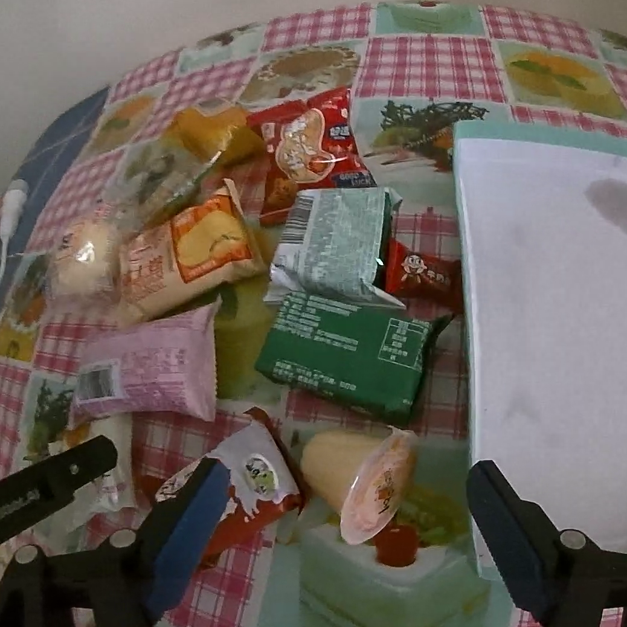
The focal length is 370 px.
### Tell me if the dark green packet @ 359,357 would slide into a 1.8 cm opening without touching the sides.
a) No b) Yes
a) No

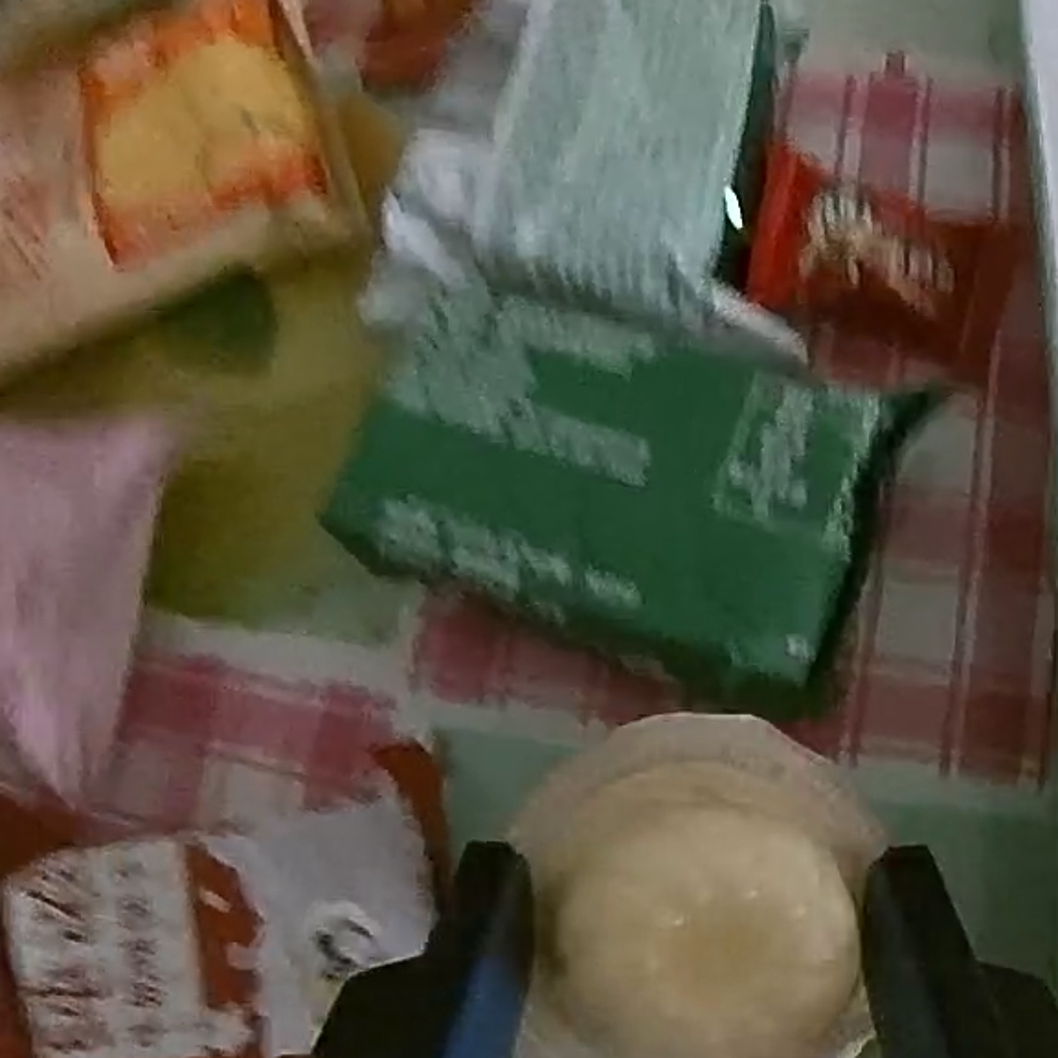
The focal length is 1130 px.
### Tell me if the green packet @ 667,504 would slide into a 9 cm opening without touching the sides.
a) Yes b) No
a) Yes

